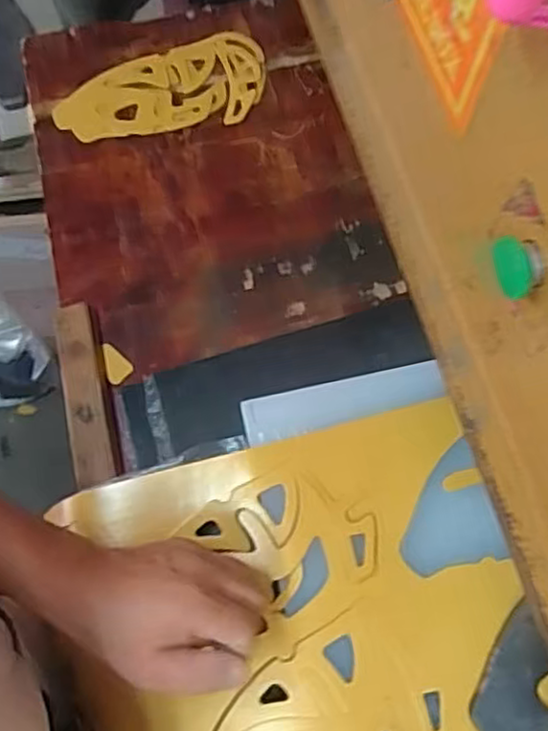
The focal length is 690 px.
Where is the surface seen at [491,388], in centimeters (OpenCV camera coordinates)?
(15.8, 1.6, 50.0)

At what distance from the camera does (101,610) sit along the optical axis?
0.432 meters

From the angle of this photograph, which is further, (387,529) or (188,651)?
(387,529)

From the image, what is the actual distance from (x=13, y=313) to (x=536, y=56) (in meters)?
1.142

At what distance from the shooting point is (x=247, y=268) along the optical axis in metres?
0.676

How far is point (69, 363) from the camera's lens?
2.055 ft

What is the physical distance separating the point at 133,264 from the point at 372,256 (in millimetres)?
239

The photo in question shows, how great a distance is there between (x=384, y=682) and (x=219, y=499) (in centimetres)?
18.3

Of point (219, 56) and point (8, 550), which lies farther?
point (219, 56)

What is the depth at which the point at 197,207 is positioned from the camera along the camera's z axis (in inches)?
27.59

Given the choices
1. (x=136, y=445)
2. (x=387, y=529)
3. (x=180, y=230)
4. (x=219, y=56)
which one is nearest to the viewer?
(x=387, y=529)

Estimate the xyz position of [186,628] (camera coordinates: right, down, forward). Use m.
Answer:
(-0.055, 0.164, 0.437)

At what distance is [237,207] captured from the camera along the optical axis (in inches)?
27.79

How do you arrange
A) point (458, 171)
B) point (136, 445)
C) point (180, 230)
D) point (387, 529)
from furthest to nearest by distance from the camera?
1. point (180, 230)
2. point (136, 445)
3. point (387, 529)
4. point (458, 171)

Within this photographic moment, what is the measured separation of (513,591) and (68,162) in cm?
59.7

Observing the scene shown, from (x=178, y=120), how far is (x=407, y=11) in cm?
31.2

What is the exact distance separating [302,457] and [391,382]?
106 millimetres

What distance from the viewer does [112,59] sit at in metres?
0.772

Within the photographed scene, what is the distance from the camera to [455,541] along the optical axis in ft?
1.805

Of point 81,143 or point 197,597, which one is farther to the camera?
point 81,143

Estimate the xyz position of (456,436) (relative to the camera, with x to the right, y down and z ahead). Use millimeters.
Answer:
(152, 58, 576)

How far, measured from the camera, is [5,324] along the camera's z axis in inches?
51.60

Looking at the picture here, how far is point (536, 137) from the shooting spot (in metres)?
0.378
